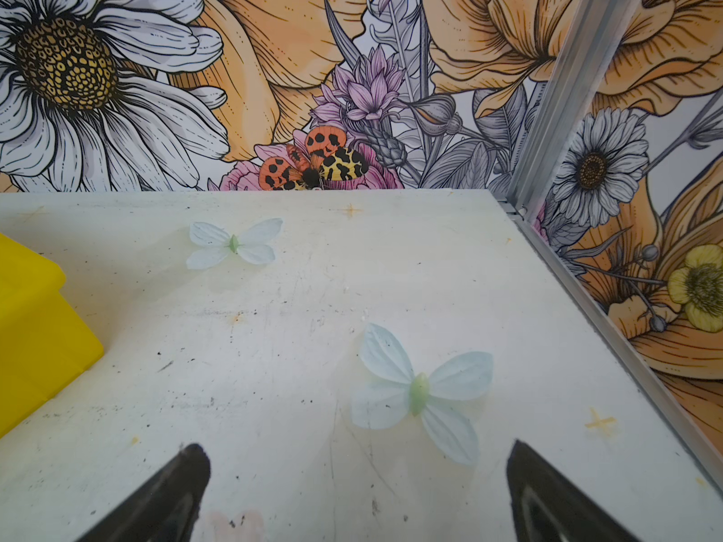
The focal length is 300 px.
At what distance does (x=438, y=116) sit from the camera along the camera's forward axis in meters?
0.404

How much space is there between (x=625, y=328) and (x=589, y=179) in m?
0.166

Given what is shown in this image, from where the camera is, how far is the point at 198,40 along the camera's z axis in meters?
0.332

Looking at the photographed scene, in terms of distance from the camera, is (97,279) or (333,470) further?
(97,279)

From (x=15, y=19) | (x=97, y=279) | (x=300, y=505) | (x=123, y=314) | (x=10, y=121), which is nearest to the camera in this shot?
(x=300, y=505)

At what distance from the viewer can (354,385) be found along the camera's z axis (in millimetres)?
218

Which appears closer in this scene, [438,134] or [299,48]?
[299,48]

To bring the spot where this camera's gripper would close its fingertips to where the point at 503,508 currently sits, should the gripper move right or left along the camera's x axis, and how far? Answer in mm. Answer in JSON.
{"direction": "right", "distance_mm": 84}

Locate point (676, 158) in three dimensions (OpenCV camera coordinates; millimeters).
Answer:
(280, -93, 280)

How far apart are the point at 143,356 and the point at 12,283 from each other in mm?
85

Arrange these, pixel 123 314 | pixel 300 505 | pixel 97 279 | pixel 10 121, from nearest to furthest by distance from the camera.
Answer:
pixel 300 505, pixel 123 314, pixel 97 279, pixel 10 121

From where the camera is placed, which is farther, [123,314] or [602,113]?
[602,113]

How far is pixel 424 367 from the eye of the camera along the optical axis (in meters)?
0.231

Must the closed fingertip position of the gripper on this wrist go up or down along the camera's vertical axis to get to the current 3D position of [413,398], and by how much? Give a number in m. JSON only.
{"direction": "down", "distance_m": 0.031}

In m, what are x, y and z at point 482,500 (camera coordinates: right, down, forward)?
(0.070, 0.125, 0.170)

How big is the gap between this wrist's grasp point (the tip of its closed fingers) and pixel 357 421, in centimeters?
11.5

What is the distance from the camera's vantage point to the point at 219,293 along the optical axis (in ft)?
0.908

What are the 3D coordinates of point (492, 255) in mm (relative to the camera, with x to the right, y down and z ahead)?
(143, -15, 336)

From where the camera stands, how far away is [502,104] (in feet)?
1.321

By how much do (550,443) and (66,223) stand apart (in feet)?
1.680

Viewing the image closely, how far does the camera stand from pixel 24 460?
0.565 feet

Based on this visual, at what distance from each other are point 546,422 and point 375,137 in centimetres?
35.3

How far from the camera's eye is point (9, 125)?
1.186 ft

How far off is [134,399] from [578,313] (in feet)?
1.205

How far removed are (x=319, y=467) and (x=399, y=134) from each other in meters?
0.374

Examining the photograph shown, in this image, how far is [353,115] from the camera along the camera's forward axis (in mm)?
393

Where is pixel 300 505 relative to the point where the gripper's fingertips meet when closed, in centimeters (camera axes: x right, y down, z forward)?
(-3.2, 6.9, 7.3)
